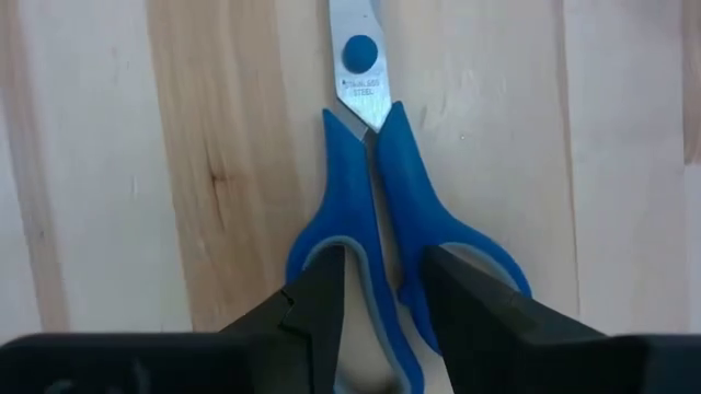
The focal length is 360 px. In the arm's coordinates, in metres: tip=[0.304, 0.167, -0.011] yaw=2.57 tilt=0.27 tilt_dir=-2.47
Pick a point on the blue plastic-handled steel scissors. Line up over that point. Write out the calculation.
Blue plastic-handled steel scissors: pixel (404, 188)
Spot straight below the gripper: (385, 259)
Offset right in the image ≈ 0.005 m
Offset up in the image ≈ 0.022 m
Image right, in the arm's axes = (cos(yaw), sin(yaw)) = (cos(2.57), sin(2.57)) = (-0.841, 0.541)
Image up, in the arm's axes = (-sin(yaw), cos(yaw)) = (-0.541, -0.841)
Move = offset right × image right + offset up × image up = 0.005 × (-0.841, 0.541) + 0.022 × (-0.541, -0.841) = (-0.016, -0.016) m
Goal = tip + move = (0.304, 0.167) + (-0.016, -0.016) = (0.288, 0.151) m
Length of the move = √((-0.016)² + (-0.016)²) = 0.023 m
Lined up to begin with (within 0.02 m)? 0.023 ≥ 0.02, so no
